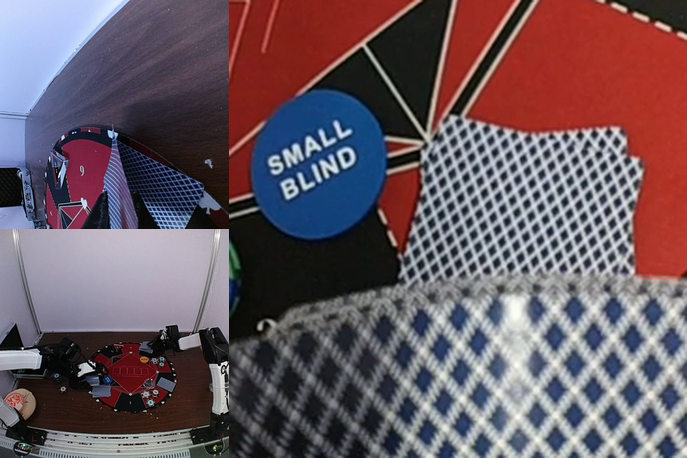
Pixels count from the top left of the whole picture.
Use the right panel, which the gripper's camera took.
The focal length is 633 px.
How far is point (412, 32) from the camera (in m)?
0.202
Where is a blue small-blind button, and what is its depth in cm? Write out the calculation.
Pixel: (318, 164)
Endpoints: (319, 90), (319, 239)
Apparent size = 239 − 90 = 149 px
Actual size ≈ 4.8 cm
Depth = focal length × actual size / apparent size = 633 × 4.8 / 149 = 20.4 cm
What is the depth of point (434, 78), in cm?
19.8
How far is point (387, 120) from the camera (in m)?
0.197
